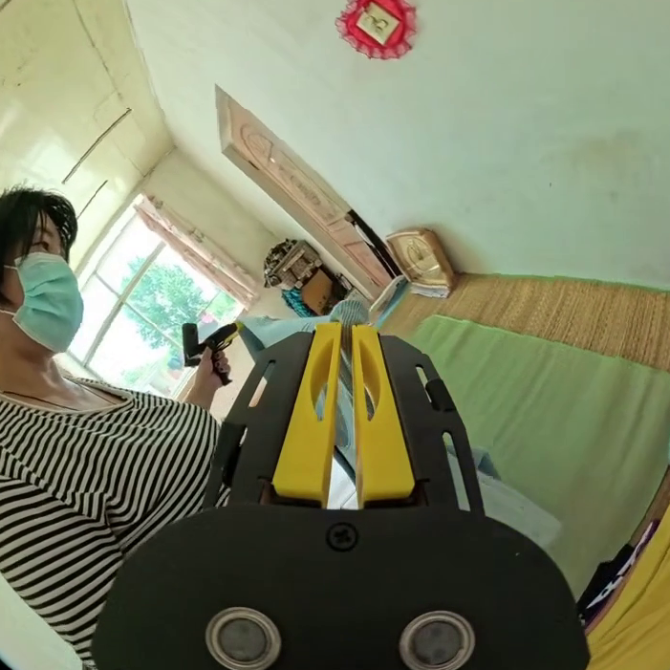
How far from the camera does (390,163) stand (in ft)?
3.387

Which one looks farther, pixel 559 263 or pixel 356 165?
pixel 356 165

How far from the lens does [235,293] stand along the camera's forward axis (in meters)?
3.329

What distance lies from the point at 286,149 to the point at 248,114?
0.392 metres

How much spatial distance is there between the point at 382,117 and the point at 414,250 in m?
0.712

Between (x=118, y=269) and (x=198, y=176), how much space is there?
178.9 centimetres

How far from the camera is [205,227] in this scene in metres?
3.109

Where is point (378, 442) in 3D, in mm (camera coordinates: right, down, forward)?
(12, 30, 70)

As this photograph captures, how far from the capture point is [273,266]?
2.942m

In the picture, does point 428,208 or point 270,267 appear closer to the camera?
point 428,208

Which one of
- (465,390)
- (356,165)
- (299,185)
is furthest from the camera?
(299,185)

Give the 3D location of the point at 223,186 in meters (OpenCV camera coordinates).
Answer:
(-1.464, -1.920, 2.979)

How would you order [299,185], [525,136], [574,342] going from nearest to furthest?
[525,136], [574,342], [299,185]

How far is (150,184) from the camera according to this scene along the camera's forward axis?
2.761 m

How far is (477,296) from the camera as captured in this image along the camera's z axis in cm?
113.9

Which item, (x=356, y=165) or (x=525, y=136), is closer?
(x=525, y=136)

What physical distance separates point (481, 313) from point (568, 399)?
1.865 feet

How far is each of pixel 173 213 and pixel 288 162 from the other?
2.182 metres

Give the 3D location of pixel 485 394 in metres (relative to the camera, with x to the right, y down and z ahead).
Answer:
(0.519, 0.206, 0.822)

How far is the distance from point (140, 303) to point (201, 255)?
1.248 m

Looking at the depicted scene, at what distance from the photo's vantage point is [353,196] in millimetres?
1468

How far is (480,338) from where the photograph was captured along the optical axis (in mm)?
983

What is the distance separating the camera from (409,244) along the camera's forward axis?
1.353 meters
